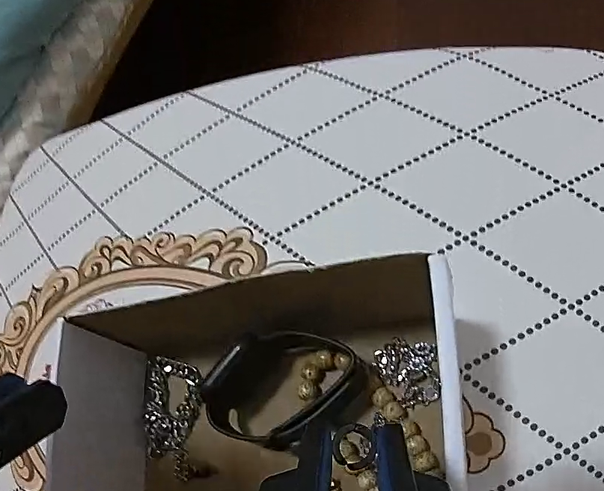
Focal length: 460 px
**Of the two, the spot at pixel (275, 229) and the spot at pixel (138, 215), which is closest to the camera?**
spot at pixel (275, 229)

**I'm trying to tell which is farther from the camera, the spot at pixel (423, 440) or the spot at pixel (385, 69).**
spot at pixel (385, 69)

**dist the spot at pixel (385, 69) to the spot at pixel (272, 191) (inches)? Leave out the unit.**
4.4

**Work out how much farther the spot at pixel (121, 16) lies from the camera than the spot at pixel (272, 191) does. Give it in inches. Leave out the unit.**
12.4

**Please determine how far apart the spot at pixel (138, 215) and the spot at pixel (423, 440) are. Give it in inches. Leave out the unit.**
9.3

